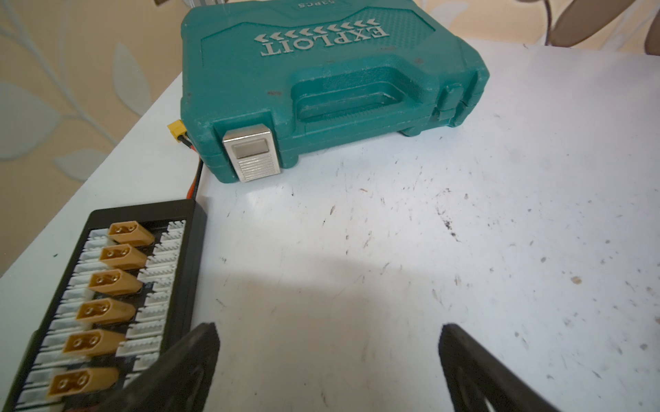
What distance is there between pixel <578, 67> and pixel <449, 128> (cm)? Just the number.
23.1

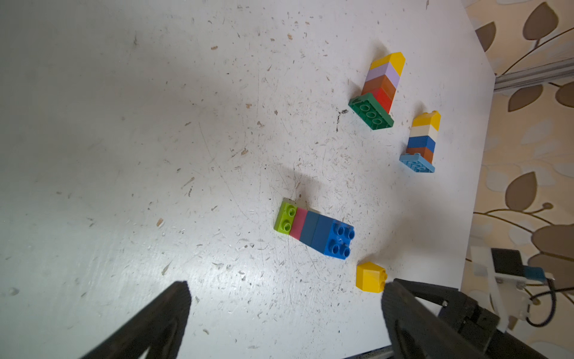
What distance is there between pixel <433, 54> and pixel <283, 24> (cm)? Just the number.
35.4

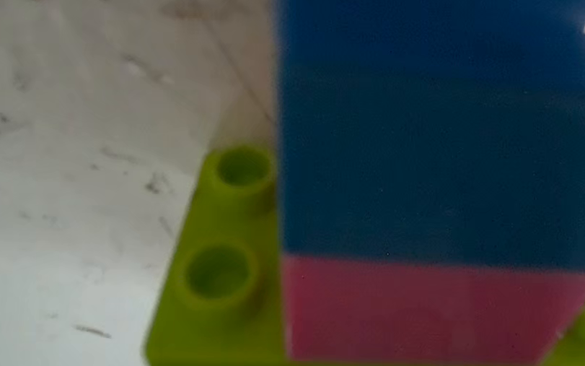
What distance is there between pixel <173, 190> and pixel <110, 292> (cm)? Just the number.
3.7

